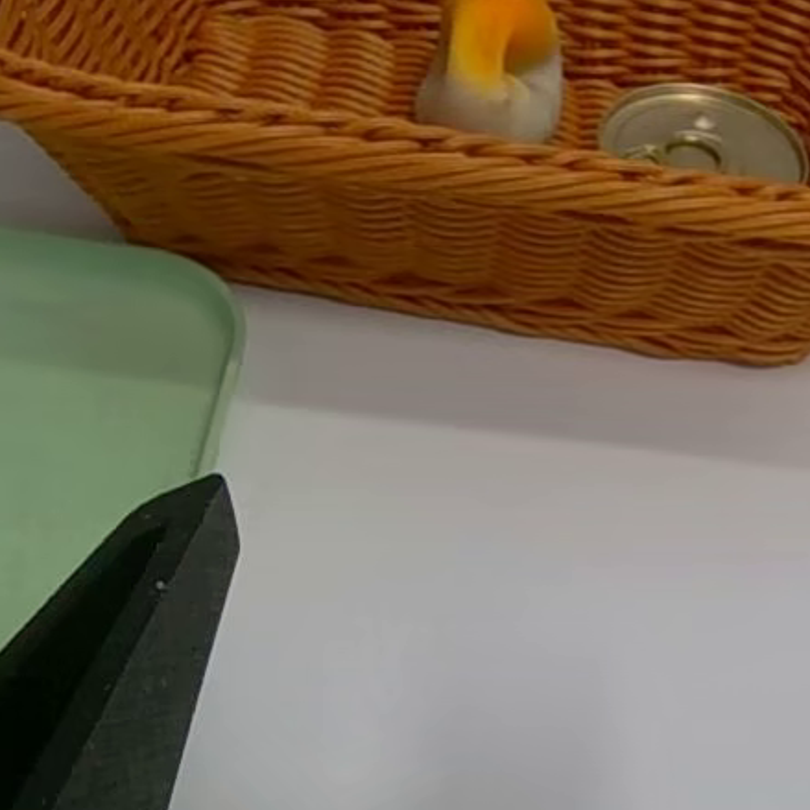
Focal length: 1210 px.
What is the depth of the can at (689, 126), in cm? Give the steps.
True size ≈ 6.4 cm
Edges: (606, 116), (802, 140)
Size in pixels = √((802 − 606)² + (140 − 116)²) = 197 px
Distance = focal length × true size / size in pixels = 1210 × 6.4 / 197 = 39.3 cm
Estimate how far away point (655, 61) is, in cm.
45.1
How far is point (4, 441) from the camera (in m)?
0.326
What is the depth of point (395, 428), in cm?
35.6
